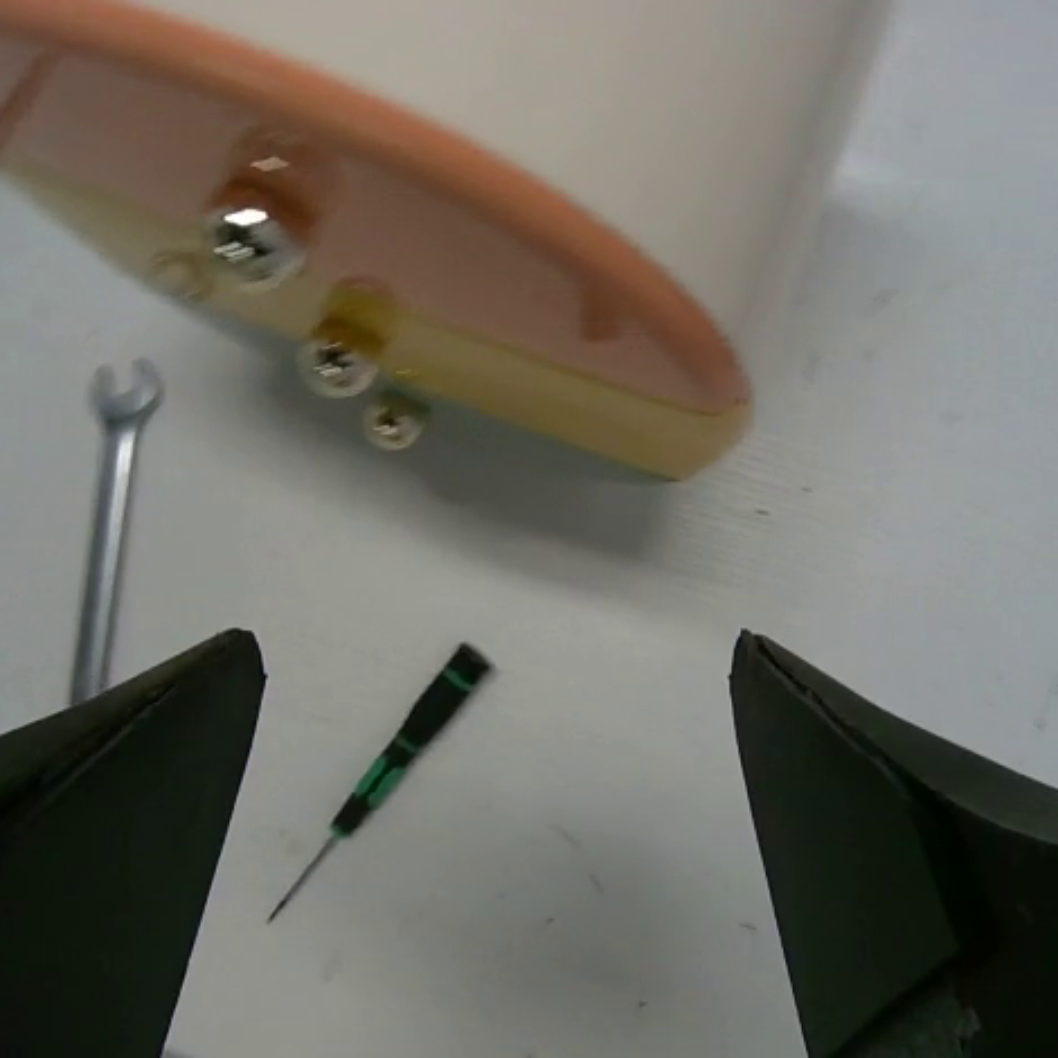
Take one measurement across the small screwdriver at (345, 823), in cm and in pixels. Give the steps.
Real size ≈ 14.7 cm
Edges: (272, 919), (479, 652)
Apparent size = √((479 - 272)² + (919 - 652)²) = 338 px
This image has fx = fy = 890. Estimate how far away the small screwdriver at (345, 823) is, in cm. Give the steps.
Depth = focal length × real size / apparent size = 890 × 14.7 / 338 = 38.7 cm
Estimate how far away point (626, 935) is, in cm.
37.0
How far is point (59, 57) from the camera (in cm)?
16.2
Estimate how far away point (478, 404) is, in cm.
28.8
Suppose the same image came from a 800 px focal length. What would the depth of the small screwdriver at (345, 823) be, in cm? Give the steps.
Depth = focal length × real size / apparent size = 800 × 14.7 / 338 = 34.8 cm
